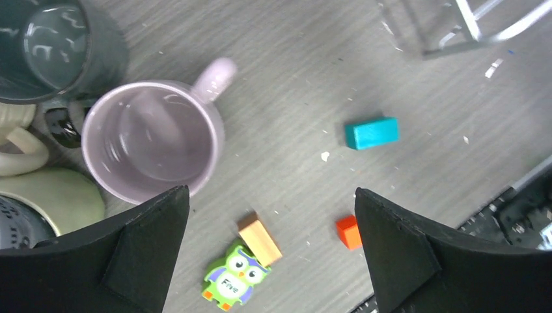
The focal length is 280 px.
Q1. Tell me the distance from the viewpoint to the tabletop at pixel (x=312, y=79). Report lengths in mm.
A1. About 295mm.

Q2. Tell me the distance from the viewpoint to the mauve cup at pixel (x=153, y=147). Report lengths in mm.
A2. About 278mm.

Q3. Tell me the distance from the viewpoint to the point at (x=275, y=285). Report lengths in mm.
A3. About 334mm.

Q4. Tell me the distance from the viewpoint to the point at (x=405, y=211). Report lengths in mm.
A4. About 106mm.

